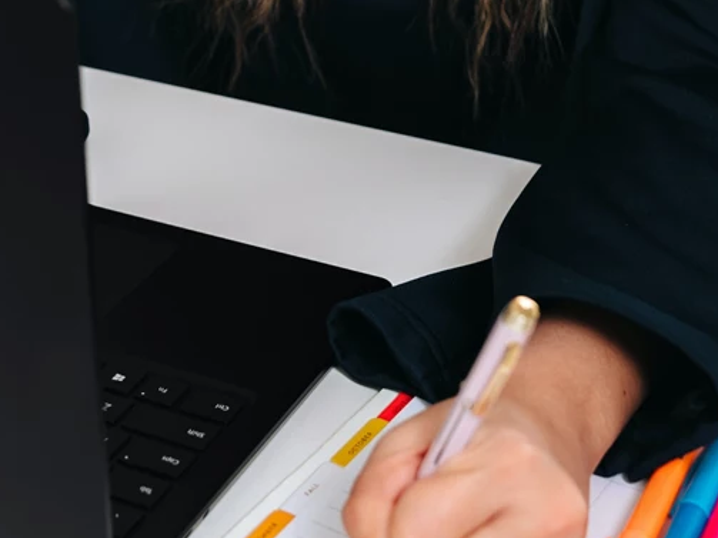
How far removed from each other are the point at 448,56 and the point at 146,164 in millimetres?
269

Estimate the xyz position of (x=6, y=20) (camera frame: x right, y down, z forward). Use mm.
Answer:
(-97, -68, 383)

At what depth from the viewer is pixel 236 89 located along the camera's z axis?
1097 mm

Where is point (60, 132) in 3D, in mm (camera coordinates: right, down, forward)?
(-84, -39, 395)

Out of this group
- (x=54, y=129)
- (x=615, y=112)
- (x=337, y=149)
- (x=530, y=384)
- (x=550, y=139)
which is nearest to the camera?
(x=54, y=129)

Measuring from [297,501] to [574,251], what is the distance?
165 mm

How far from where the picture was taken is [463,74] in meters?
1.02

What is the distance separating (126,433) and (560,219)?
216 mm

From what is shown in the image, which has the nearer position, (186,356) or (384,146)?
(186,356)

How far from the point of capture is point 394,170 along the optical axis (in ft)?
2.78

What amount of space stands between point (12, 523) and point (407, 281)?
0.87 ft

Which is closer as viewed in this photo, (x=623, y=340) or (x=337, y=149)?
(x=623, y=340)

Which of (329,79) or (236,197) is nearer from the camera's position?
(236,197)

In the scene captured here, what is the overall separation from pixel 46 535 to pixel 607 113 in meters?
0.37

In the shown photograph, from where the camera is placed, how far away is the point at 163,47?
3.62 feet

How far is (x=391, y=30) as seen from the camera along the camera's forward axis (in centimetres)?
100

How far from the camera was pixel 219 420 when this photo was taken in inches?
24.2

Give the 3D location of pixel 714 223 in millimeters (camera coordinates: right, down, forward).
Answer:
(156, -20, 646)

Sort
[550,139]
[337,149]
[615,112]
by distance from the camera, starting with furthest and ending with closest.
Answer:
[550,139]
[337,149]
[615,112]

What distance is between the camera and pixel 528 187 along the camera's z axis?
687 mm

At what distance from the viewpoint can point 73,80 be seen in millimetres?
386

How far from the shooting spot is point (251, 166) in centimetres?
85

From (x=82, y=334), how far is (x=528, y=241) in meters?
0.27
